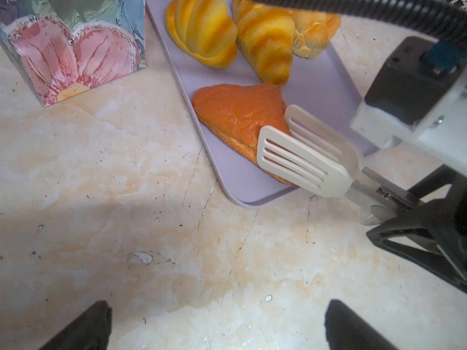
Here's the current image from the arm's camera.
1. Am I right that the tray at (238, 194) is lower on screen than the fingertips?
No
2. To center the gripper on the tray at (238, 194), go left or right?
right
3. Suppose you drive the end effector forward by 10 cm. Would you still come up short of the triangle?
Yes
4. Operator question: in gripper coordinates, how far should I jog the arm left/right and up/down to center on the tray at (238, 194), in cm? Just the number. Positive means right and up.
(2.5, -2.5)
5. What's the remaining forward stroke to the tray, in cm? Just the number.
14.8
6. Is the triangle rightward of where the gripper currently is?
Yes
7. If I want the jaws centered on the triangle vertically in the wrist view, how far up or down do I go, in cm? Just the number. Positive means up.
5.2
